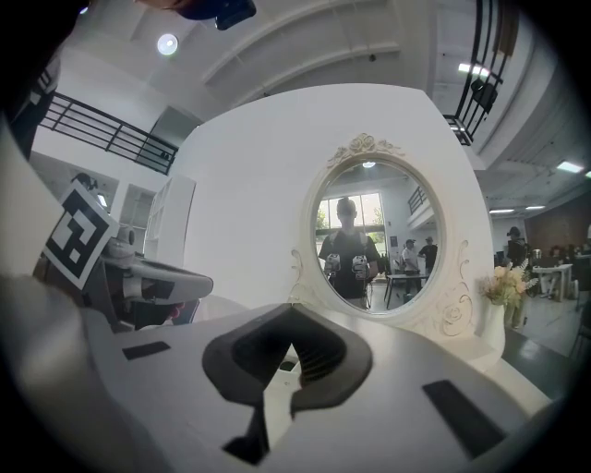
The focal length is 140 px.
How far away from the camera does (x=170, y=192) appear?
102.1cm

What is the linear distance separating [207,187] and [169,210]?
0.425 m

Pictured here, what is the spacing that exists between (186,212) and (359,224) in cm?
147.1

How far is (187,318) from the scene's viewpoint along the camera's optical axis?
739 mm

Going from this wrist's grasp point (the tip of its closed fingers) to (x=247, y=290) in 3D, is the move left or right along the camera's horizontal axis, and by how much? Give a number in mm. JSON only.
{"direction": "left", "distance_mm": 232}

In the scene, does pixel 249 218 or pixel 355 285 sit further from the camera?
pixel 249 218

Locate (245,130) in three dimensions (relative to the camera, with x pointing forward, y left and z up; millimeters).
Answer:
(979, 417, 859)

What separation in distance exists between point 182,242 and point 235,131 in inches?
45.02

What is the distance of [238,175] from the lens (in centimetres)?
85.4

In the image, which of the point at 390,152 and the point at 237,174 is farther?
the point at 237,174

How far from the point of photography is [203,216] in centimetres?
100.1

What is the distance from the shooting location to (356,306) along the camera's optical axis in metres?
0.410

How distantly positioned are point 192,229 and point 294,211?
101.0 cm

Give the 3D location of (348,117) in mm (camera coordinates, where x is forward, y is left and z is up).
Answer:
(548, -264, 570)

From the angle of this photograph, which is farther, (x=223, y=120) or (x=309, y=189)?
(x=223, y=120)

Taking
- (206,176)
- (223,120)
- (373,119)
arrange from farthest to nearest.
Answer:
(223,120)
(206,176)
(373,119)

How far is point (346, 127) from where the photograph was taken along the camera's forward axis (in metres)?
0.541

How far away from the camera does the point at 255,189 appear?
2.426ft

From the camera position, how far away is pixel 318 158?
1.901ft

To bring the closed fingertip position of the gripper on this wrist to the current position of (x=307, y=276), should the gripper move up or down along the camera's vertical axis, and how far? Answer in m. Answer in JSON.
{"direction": "down", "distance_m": 0.102}

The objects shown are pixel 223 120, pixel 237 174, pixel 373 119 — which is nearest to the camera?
pixel 373 119

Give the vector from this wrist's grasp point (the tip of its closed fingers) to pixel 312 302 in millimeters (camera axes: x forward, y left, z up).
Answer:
(359, -69, -193)

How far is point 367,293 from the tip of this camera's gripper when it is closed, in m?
0.413

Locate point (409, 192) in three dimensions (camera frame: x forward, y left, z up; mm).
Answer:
(404, -405, 145)

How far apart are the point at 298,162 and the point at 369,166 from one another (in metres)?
0.323

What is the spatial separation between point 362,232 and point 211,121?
8.728 ft

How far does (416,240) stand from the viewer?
369 mm
